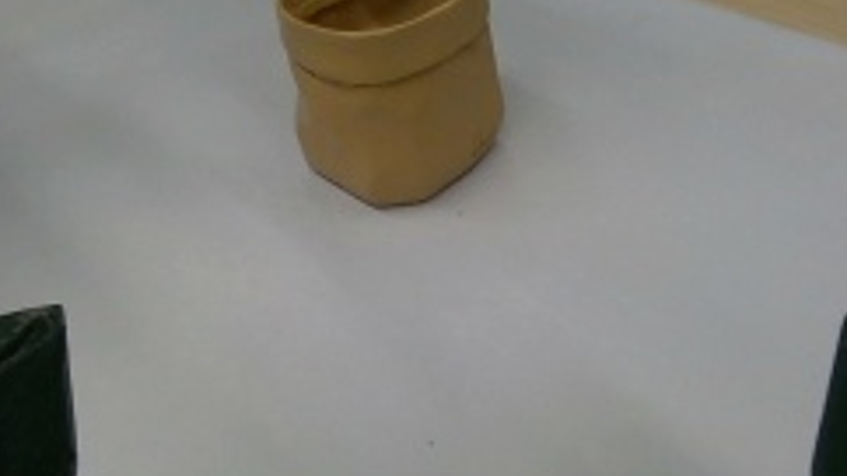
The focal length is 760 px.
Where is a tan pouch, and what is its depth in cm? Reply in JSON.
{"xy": [390, 47], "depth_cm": 25.3}
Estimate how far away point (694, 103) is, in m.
0.327
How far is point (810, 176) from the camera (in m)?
0.288
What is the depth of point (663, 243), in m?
0.272
